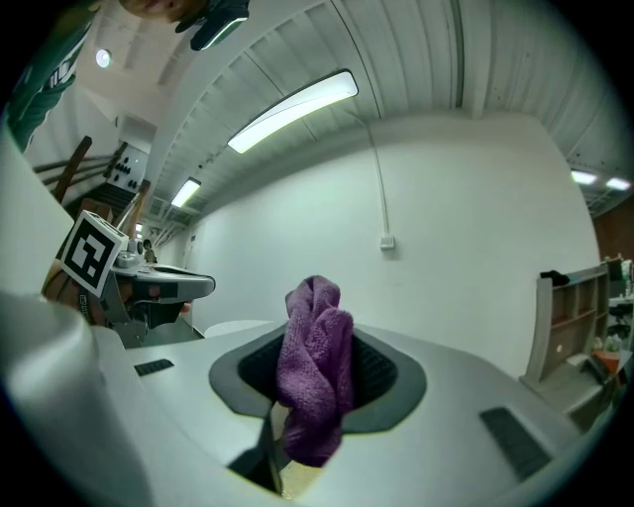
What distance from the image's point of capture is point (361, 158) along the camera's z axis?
1.053 metres

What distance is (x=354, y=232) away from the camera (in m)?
0.970

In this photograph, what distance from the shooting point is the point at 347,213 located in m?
1.021

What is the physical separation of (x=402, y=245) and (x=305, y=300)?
864 mm

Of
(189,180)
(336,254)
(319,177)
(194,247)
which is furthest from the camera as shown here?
(194,247)

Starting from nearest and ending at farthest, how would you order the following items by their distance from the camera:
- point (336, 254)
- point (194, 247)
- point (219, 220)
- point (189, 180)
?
point (336, 254) → point (189, 180) → point (219, 220) → point (194, 247)

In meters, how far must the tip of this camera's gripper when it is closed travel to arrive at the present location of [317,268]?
0.945

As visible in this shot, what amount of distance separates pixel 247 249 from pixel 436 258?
161.7 centimetres

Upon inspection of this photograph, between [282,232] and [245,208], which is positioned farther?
[245,208]

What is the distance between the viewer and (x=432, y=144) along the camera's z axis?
2.581ft

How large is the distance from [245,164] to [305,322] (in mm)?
2204

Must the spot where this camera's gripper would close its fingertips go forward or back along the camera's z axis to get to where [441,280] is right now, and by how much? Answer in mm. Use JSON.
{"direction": "forward", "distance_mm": 556}

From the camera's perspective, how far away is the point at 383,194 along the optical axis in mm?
915

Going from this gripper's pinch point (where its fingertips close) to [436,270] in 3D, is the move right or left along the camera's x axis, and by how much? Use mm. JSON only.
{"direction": "right", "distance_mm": 643}

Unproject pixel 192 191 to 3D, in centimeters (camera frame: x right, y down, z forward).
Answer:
(-179.6, -84.7, 166.5)

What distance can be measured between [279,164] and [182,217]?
10.496 ft

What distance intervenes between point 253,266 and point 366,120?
5.814 feet

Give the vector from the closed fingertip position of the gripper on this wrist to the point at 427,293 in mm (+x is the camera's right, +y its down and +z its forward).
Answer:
(591, 177, 579)

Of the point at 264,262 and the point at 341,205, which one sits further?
the point at 264,262

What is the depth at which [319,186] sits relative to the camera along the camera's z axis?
1.192 m

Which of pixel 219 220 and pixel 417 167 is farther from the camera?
pixel 219 220

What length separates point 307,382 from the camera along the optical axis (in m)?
0.061

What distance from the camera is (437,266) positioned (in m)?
0.686

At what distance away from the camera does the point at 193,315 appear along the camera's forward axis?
2.024 meters

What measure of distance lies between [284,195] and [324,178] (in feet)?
1.403

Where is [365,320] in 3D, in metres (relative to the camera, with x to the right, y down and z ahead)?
(0.274, 0.413, 0.822)

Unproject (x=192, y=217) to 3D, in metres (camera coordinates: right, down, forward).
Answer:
(-3.016, -0.806, 2.896)
